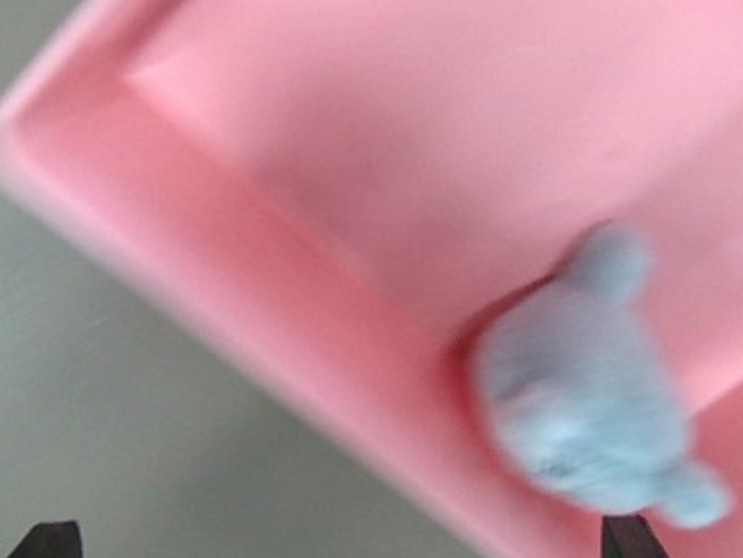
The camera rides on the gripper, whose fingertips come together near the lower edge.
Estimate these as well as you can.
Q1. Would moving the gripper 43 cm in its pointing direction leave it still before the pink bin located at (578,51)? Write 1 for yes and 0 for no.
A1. 0

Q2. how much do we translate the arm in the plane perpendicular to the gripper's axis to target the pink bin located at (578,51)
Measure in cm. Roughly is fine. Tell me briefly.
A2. Translate 8 cm to the right and 10 cm up.

